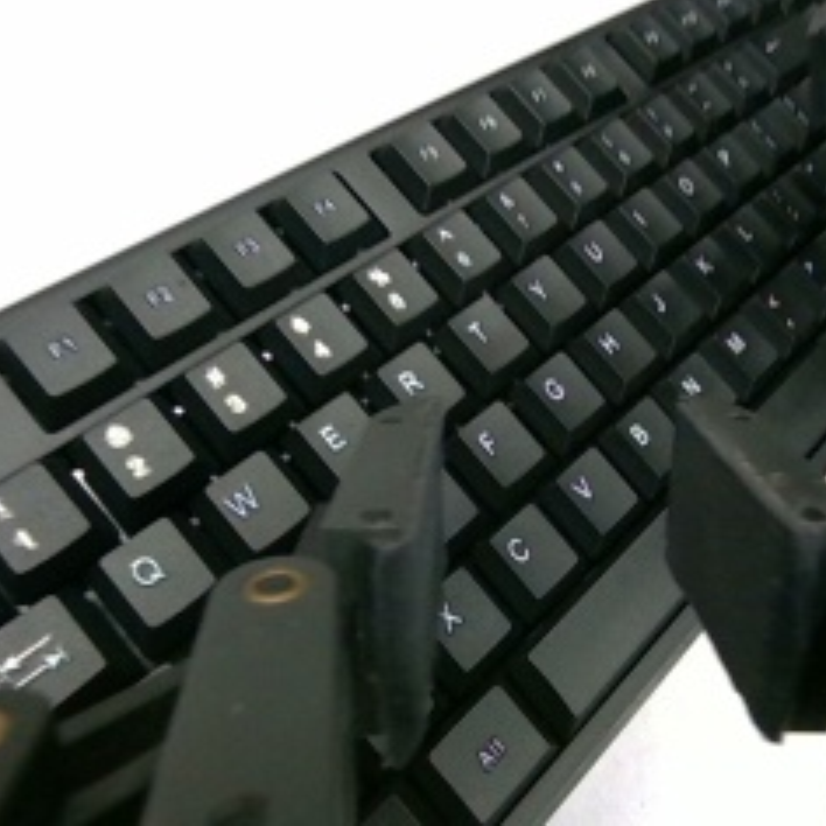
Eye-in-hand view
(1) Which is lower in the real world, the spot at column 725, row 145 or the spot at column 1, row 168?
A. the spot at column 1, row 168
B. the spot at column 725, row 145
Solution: A
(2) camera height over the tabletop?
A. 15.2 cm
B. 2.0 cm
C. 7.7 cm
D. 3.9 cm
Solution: A
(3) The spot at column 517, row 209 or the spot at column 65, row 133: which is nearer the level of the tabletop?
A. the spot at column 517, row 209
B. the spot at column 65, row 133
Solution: B
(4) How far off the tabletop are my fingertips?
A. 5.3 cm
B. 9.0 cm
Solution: A
